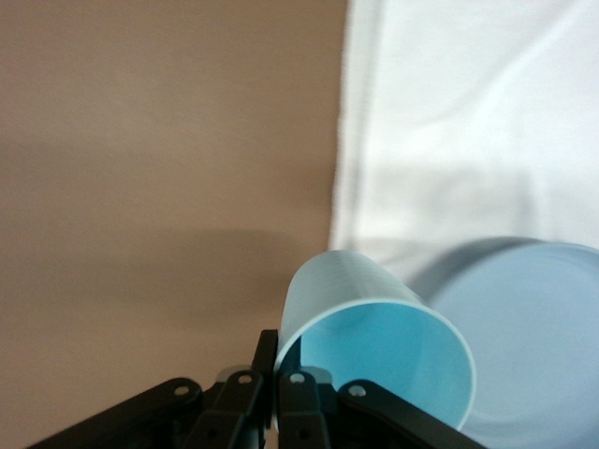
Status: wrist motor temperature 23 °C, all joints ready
Query: Please identify which of the plate at (538, 355) and the cup at (374, 341) is nearest the camera.
Result: the cup
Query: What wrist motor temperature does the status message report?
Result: The wrist motor temperature is 23 °C.
Query: Which is more close to camera, point (115, 304) or point (321, 348)?
Result: point (321, 348)
Query: Which is the more distant of point (322, 210) and point (157, 426)?
Result: point (322, 210)
Query: please estimate depth for point (131, 222)
Answer in millimetres.
Result: 258 mm
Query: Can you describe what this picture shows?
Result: A black gripper is at a light blue cup, beside a light blue plate and a white cloth on a brown surface.
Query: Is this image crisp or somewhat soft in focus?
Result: It is somewhat soft and slightly blurry.
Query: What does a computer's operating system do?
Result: It manages the computer's hardware and lets other programs run.
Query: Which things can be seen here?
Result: Cup, plate, white cloth, black gripper, brown surface
